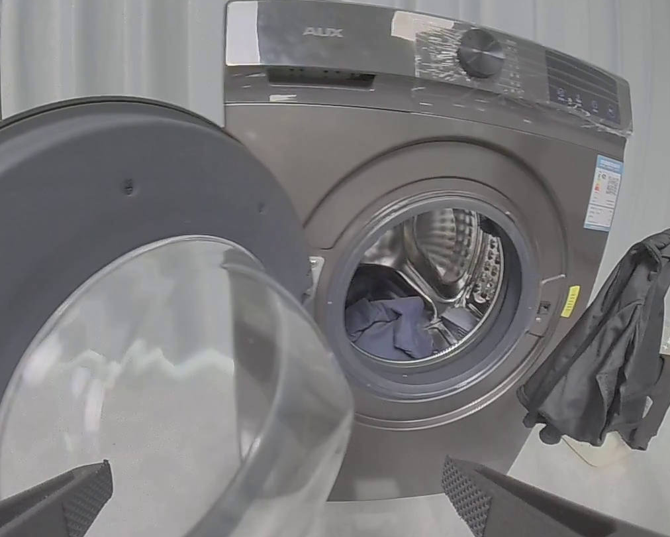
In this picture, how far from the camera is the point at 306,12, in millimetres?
approx. 337 mm

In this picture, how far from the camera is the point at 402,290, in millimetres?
approx. 813 mm

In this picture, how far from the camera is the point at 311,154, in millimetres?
approx. 394 mm

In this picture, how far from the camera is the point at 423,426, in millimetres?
approx. 570 mm

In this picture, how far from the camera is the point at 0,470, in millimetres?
approx. 97 mm

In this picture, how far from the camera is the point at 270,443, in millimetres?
approx. 337 mm

